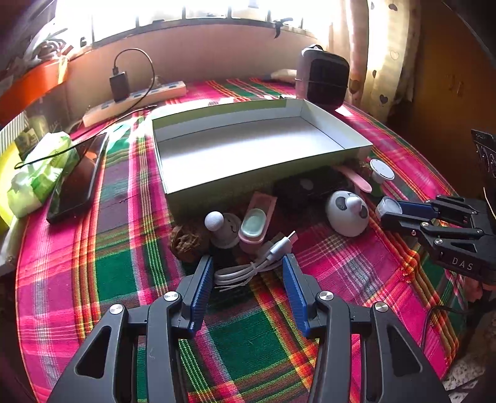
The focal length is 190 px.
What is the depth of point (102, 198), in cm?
15.8
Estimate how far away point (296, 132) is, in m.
0.254
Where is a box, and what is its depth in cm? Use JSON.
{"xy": [217, 153], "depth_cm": 20.6}
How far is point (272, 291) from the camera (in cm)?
11.7
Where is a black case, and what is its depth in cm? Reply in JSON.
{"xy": [322, 73], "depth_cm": 27.4}
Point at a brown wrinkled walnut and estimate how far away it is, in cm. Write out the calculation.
Position in the image: (188, 240)
Edge pixels: (187, 262), (190, 222)
Size in the image = sqrt((190 - 187)^2 + (262 - 222)^2) = 40 px
Actual size ≈ 2.6 cm
Distance from the camera = focal length * actual size / size in the image = 190 * 2.6 / 40 = 12.3 cm
